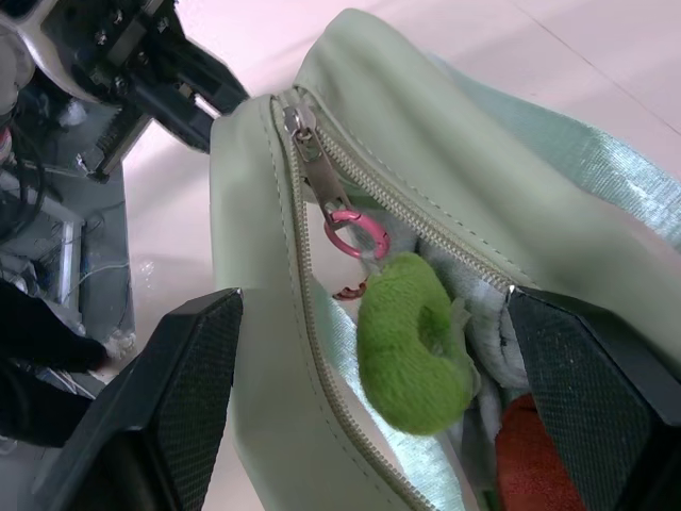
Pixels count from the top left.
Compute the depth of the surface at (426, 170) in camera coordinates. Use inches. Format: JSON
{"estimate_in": 4}
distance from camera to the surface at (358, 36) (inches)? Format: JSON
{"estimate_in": 5}
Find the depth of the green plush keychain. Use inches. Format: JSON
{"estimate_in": 4}
